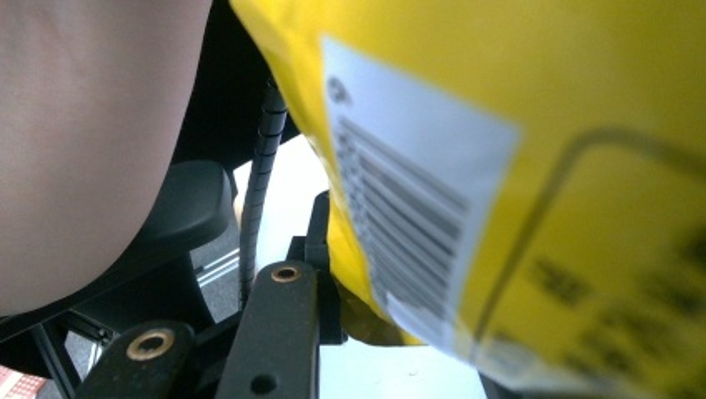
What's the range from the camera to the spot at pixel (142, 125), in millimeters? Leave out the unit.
158
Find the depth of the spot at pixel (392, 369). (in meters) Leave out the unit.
0.195
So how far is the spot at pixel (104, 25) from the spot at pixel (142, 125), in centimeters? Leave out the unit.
4.3
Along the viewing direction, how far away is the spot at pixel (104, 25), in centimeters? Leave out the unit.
12.7
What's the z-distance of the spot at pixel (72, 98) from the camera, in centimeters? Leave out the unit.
13.2
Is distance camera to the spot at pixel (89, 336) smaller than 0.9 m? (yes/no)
No
